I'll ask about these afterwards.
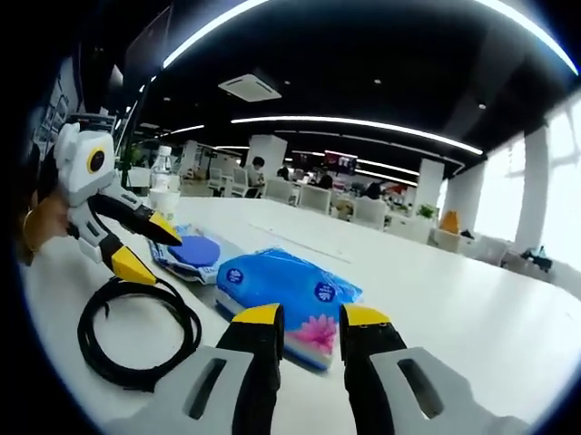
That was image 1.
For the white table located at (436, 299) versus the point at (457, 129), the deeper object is the point at (457, 129).
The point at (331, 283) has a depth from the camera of sixteen centimetres.
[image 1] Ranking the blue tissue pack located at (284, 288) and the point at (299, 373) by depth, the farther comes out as the blue tissue pack located at (284, 288).
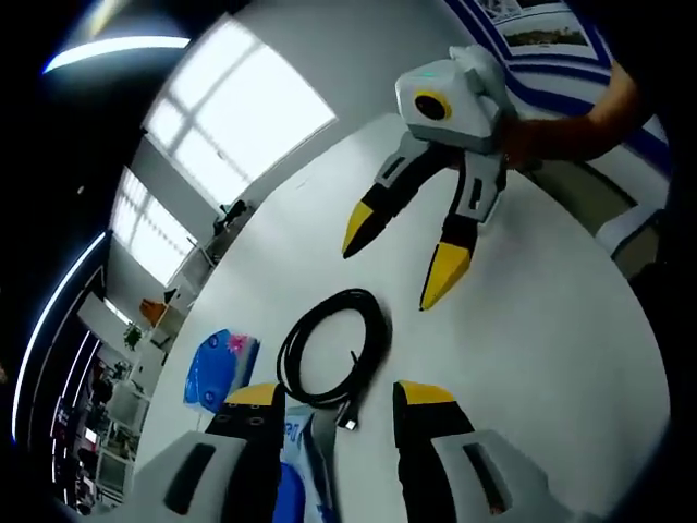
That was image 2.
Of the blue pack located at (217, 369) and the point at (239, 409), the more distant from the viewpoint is the blue pack located at (217, 369).
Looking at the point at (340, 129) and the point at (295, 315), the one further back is the point at (340, 129).
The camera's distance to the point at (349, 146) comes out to one hundred six centimetres.
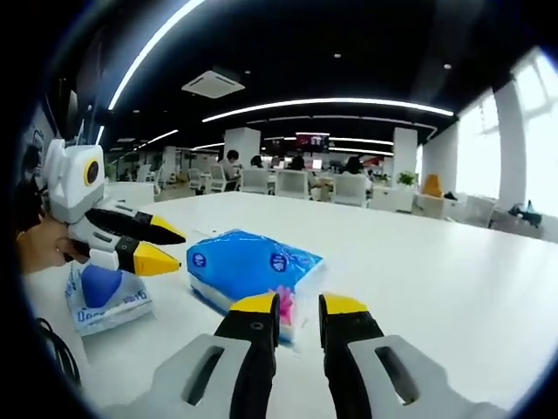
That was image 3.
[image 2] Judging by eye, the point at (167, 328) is two hundred fifty-three centimetres from the camera.
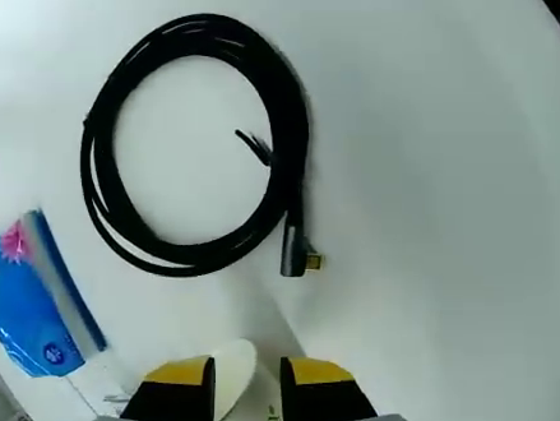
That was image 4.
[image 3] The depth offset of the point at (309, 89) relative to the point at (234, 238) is three hundred four centimetres.
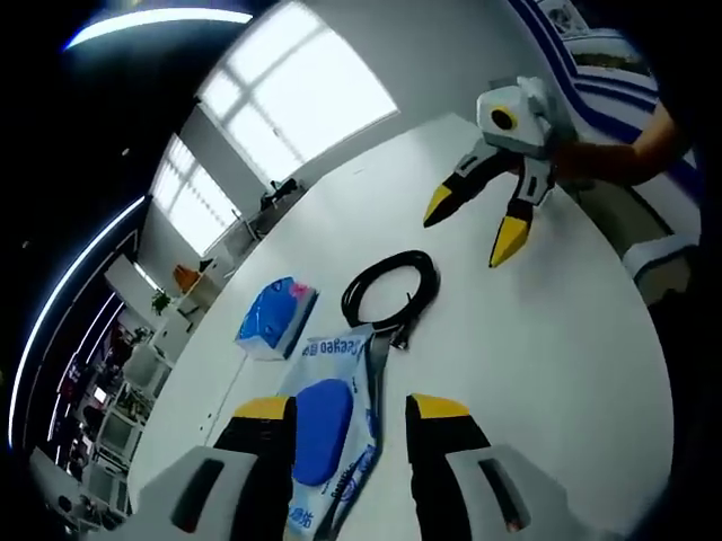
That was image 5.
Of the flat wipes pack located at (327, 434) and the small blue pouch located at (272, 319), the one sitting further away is the small blue pouch.
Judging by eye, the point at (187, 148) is two hundred thirty-three centimetres from the camera.
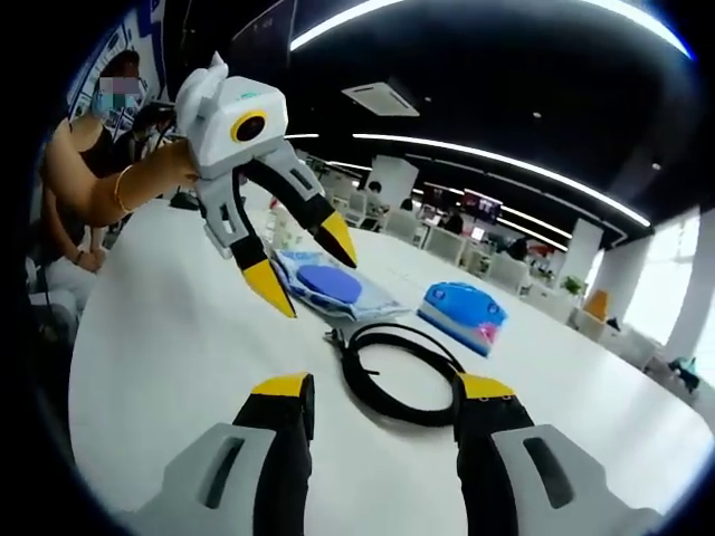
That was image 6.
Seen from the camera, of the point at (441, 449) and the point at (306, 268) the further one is the point at (306, 268).
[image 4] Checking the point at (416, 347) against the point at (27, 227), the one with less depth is the point at (416, 347).
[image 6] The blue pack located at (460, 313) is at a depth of thirty-four centimetres.
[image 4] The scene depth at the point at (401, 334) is thirteen centimetres.
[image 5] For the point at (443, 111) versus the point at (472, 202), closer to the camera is the point at (472, 202).
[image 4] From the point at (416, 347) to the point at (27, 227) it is thirty centimetres.
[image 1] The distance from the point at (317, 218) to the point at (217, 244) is sixty-eight centimetres.
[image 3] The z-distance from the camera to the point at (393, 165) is four hundred thirty-five centimetres.
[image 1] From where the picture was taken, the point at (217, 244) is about thirty centimetres away.
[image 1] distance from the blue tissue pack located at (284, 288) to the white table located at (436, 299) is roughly thirty-one centimetres
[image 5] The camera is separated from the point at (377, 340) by twenty-six centimetres.
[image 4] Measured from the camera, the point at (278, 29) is twelve centimetres away.
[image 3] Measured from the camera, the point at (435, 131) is three hundred sixty-two centimetres away.
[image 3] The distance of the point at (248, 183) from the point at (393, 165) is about three hundred sixty-nine centimetres.
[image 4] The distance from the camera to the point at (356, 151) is twelve centimetres.
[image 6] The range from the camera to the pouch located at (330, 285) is thirty-two centimetres.
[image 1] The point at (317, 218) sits ninety-five centimetres from the camera.
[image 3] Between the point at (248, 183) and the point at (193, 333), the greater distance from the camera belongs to the point at (248, 183).
